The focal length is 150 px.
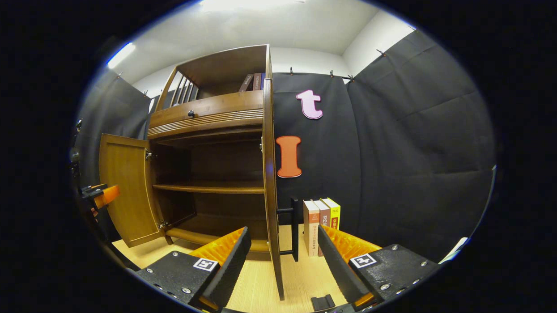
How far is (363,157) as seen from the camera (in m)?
0.983

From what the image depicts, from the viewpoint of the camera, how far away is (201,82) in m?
0.840

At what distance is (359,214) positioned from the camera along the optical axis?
927 mm

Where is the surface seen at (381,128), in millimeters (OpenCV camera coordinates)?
(706, -230, 785)

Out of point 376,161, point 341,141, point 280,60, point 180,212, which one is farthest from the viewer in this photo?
point 280,60

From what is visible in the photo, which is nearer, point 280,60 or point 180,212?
point 180,212

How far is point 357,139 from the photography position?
100.3cm

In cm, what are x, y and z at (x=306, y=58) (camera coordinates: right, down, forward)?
(40.8, -169.9, 166.2)

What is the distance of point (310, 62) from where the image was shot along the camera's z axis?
164.8cm

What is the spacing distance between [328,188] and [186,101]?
1.276 m

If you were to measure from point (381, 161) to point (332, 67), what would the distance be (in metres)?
1.750

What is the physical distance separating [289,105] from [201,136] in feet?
2.517

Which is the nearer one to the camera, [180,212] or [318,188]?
[180,212]

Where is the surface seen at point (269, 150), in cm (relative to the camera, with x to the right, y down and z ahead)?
(-1.0, -0.7, 16.5)

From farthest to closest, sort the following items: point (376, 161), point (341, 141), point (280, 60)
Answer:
point (280, 60), point (341, 141), point (376, 161)

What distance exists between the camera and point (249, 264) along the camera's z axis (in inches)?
16.28

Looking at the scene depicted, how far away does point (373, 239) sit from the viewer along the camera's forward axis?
71.2cm

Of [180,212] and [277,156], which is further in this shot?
[277,156]

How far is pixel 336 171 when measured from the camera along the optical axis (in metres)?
0.992

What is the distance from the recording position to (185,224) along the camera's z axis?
613 mm

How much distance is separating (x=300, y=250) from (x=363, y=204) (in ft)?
2.239

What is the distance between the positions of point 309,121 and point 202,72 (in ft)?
2.948

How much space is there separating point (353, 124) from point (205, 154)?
112.0 centimetres
